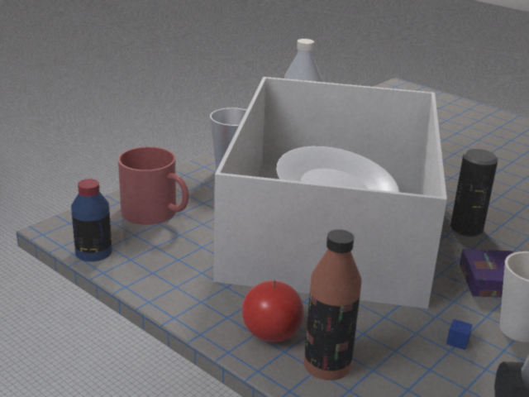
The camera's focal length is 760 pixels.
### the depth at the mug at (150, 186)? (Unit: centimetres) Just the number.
117.4

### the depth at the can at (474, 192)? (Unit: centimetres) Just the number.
117.3

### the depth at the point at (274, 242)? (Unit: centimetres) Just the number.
102.7

